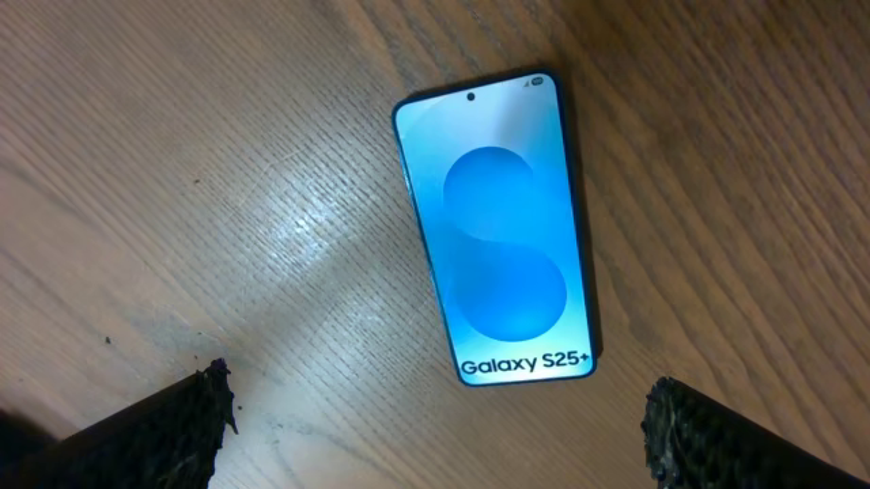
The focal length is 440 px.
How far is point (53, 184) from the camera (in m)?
0.248
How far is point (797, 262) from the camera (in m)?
0.208
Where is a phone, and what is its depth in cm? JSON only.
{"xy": [479, 131], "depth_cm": 19.8}
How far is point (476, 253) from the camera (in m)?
0.219
